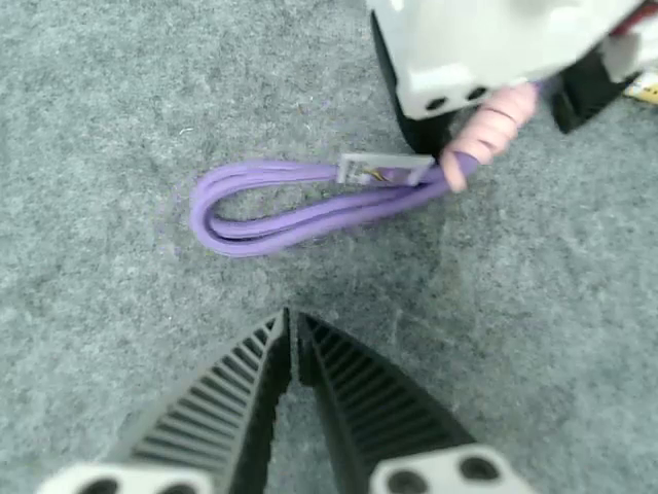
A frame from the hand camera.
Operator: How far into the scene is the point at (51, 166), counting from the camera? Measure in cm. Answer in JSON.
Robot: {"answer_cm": 17.2}
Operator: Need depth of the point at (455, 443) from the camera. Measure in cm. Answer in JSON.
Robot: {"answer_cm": 8.0}
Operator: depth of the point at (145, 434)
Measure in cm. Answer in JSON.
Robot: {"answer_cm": 8.4}
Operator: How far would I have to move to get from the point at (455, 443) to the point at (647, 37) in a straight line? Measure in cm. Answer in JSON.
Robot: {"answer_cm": 11.6}
